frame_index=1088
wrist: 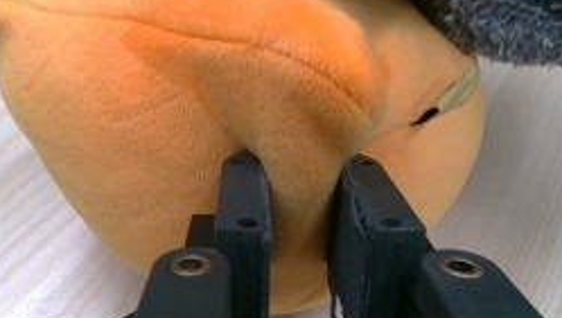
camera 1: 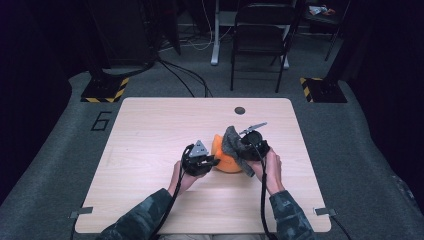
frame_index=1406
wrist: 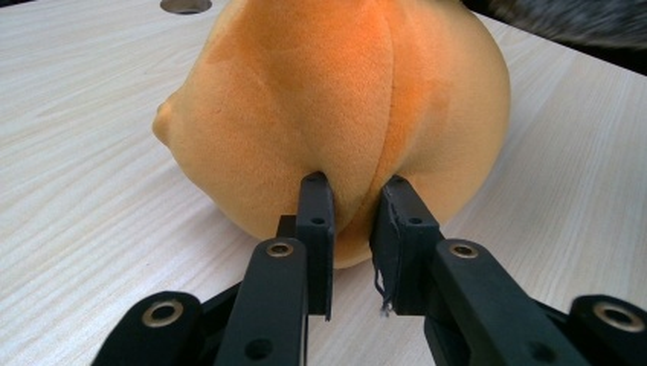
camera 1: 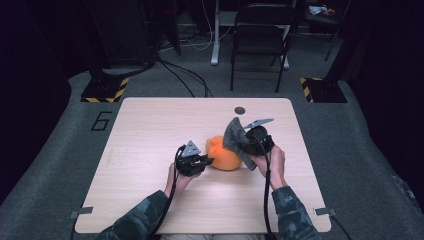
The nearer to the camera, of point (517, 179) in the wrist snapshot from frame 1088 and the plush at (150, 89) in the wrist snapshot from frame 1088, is the plush at (150, 89) in the wrist snapshot from frame 1088.
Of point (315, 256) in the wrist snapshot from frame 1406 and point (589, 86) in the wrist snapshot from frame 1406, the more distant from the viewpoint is point (589, 86) in the wrist snapshot from frame 1406.
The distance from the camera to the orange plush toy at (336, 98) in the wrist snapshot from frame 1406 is 8.6 centimetres.
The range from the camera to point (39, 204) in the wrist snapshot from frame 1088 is 18.4 centimetres.
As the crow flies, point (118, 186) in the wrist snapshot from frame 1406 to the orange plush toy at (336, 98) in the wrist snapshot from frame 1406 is 15.1 centimetres.
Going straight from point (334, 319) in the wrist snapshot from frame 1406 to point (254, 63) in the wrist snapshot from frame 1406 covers 11.1 centimetres.
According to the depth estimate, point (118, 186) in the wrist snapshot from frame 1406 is 18.0 centimetres from the camera.
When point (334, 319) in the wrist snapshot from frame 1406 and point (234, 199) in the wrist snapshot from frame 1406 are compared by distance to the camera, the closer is point (234, 199) in the wrist snapshot from frame 1406.
